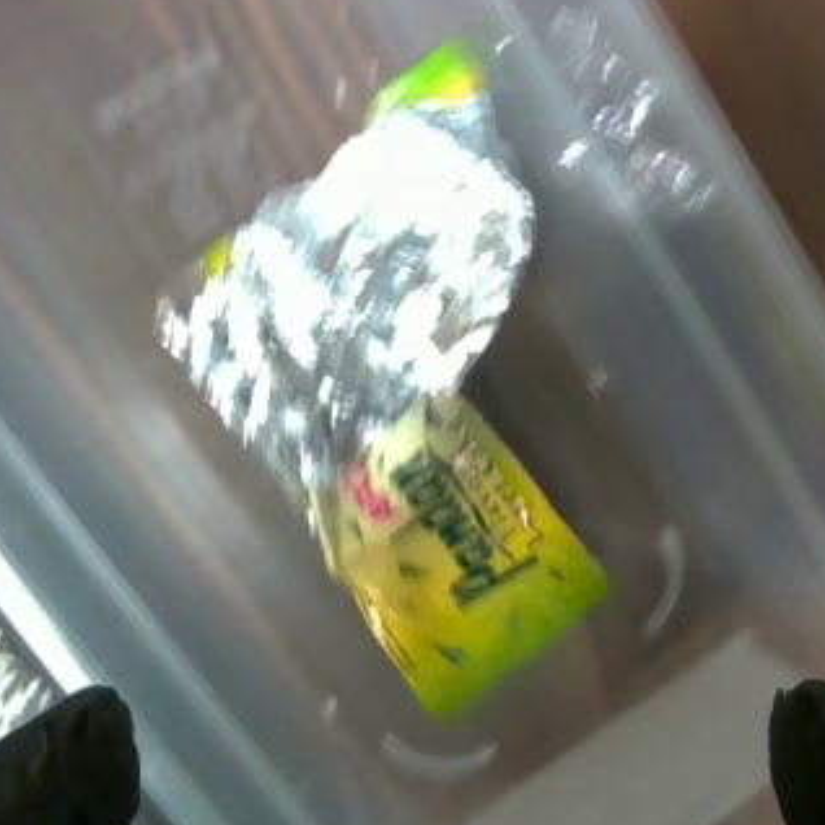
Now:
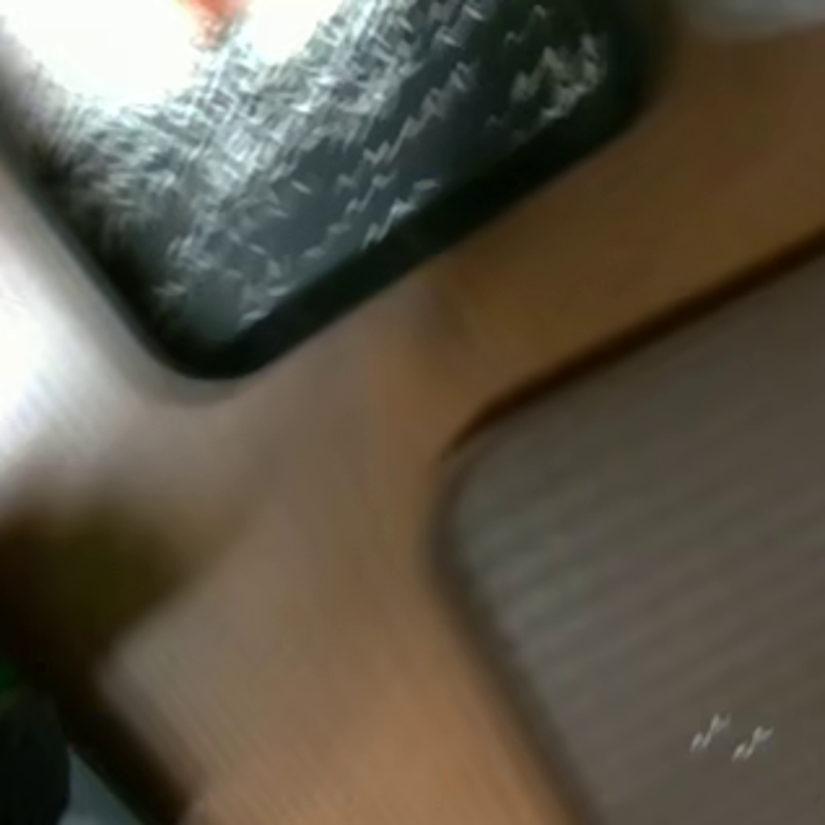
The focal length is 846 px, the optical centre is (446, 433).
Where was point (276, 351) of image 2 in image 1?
out of view
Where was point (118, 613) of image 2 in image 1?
out of view
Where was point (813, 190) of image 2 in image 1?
out of view
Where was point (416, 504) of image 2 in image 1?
out of view
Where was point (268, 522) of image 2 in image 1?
out of view
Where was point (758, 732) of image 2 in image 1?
out of view
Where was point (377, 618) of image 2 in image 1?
out of view
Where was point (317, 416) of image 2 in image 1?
out of view
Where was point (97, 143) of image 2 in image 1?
out of view
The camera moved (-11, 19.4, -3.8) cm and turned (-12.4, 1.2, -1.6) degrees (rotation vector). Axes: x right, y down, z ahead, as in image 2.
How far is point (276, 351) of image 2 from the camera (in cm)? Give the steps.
In image 1: out of view, so can't triangulate
Depth by eye: about 29.4 cm
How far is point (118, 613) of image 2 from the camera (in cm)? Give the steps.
In image 1: out of view, so can't triangulate
Depth by eye: about 31.2 cm
